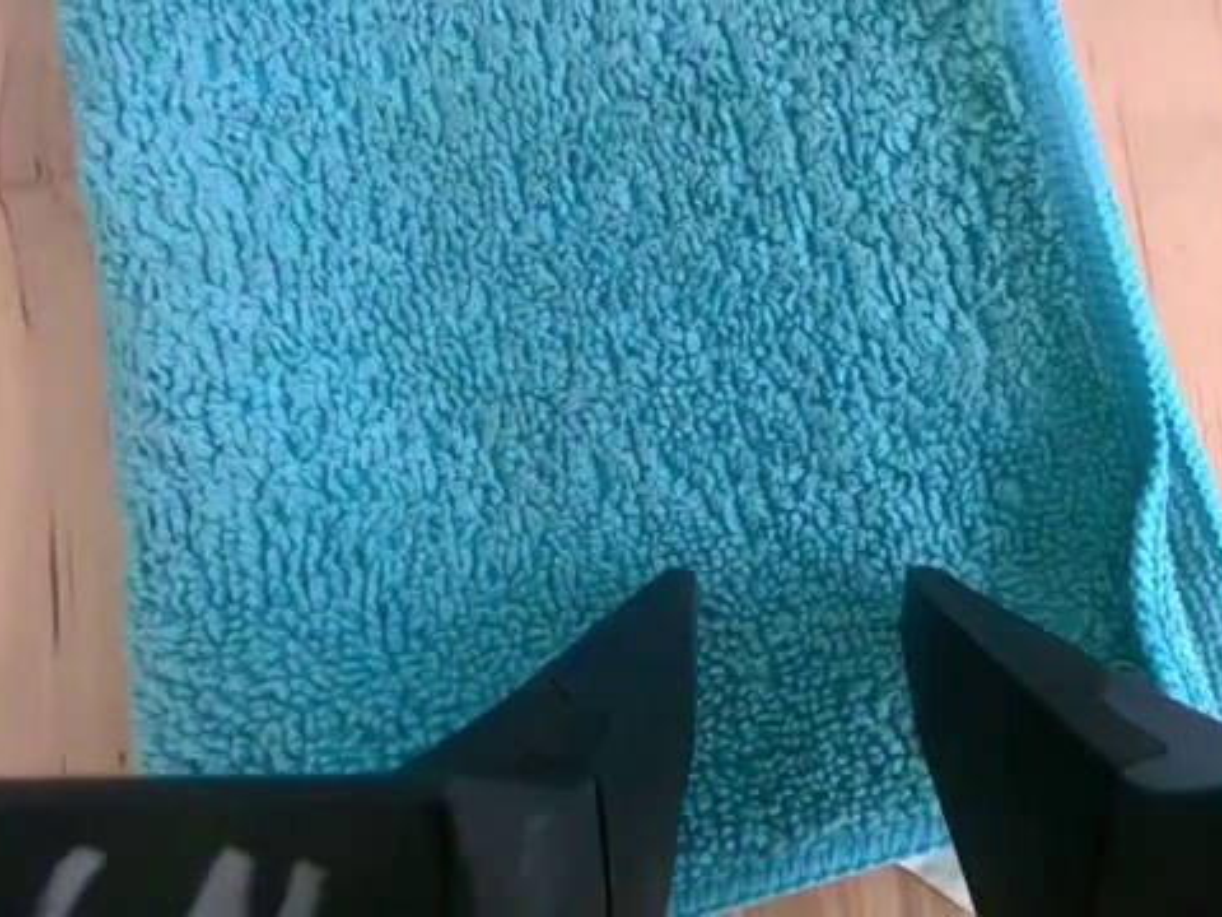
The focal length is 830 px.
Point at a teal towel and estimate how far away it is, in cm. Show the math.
Position in the image: (619, 289)
Opposite edges: (118, 454), (1200, 454)
Span in the image = 1200 − 118 = 1082 px
Real span ≈ 15.8 cm
Depth = focal length × real span ÷ span in the image = 830 × 15.8 ÷ 1082 = 12.1 cm
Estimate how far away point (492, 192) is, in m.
0.127
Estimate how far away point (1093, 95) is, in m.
0.139
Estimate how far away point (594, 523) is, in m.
0.118
